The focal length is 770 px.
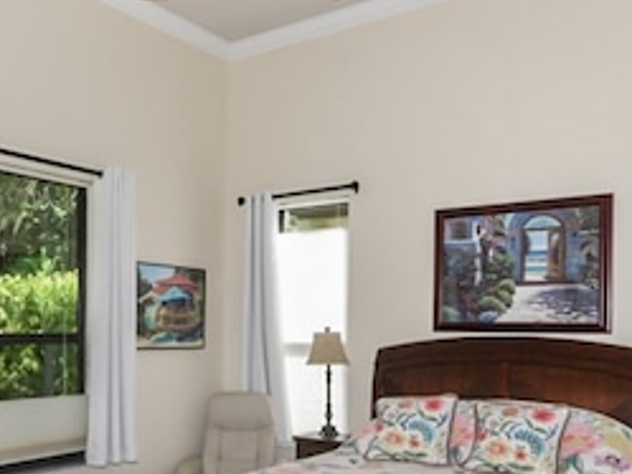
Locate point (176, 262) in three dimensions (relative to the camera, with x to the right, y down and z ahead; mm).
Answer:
(-1007, 187, 5420)

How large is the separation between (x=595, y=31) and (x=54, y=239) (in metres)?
3.35

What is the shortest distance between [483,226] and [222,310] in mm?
2051

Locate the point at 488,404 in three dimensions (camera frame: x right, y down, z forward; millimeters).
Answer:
(913, 916, 4231)

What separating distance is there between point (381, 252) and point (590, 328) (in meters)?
1.38

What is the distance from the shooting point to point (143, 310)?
509 cm

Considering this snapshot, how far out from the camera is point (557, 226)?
4.67m

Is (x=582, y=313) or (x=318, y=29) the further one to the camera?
(x=318, y=29)

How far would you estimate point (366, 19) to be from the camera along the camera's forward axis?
5.47 metres

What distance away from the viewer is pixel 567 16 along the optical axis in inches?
190

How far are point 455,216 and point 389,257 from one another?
1.68 ft

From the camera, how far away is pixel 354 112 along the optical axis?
5.48 meters

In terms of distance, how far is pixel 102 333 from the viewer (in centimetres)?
462

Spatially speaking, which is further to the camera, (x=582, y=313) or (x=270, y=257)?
(x=270, y=257)

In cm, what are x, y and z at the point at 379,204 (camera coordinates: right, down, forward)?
(40, -20, 531)

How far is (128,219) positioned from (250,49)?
6.00ft

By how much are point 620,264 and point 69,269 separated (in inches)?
126

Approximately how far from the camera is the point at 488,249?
484 cm

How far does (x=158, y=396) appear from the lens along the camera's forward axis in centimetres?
516

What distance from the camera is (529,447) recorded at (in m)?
3.83

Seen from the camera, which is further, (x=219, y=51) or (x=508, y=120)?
(x=219, y=51)
